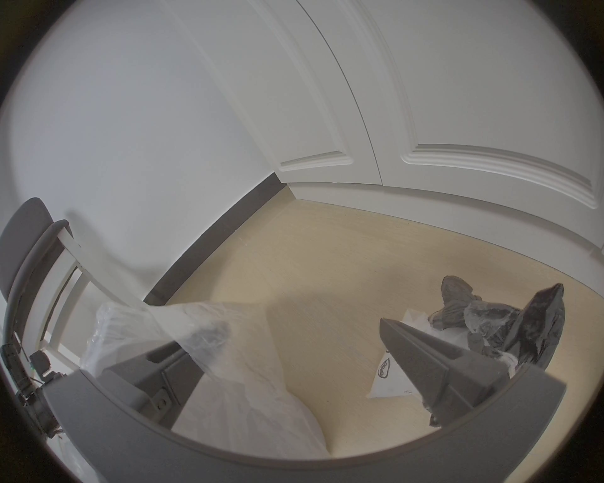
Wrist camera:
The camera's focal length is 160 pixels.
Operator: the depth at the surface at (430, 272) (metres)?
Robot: 0.214
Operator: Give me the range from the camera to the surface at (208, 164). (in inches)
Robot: 22.6
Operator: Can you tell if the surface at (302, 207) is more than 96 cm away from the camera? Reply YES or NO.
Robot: NO
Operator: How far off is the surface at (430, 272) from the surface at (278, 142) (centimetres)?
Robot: 45.2
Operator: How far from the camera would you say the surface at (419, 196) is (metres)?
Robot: 0.236
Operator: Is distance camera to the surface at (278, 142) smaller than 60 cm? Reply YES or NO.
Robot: YES
